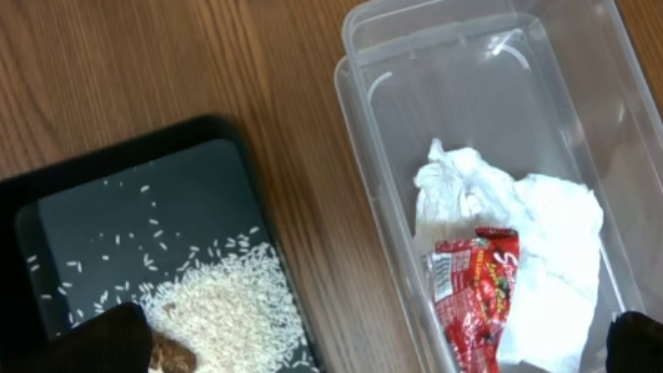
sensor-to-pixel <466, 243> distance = 12.6 inches
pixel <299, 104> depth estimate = 15.4 inches
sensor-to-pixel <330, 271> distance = 14.9 inches
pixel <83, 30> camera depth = 15.4 inches
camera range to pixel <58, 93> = 15.1 inches
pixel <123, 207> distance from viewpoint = 14.7 inches
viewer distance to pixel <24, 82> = 15.1 inches
